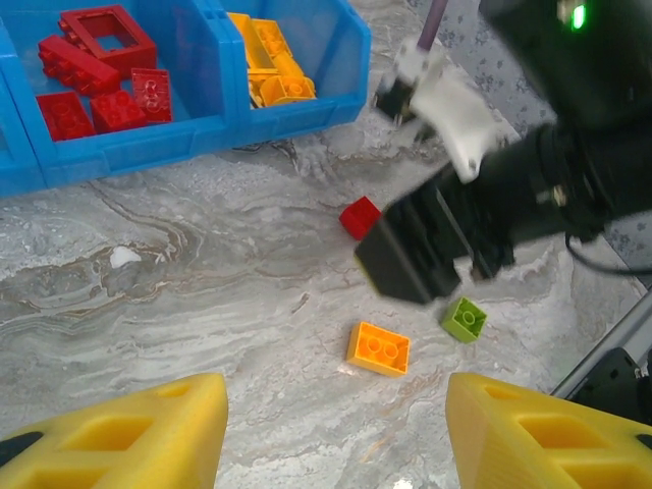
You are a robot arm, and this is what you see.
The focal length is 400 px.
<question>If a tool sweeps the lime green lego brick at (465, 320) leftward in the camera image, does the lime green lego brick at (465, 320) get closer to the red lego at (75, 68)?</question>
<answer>yes</answer>
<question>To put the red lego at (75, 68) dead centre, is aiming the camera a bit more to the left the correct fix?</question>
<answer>yes</answer>
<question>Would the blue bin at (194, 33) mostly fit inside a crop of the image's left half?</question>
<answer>yes</answer>
